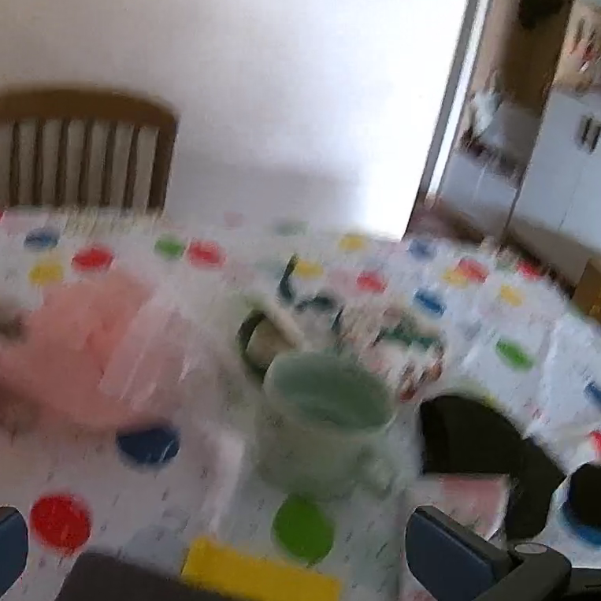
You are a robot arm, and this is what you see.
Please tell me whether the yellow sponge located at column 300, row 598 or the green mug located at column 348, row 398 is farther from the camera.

The green mug

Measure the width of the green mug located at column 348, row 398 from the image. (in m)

0.084 m

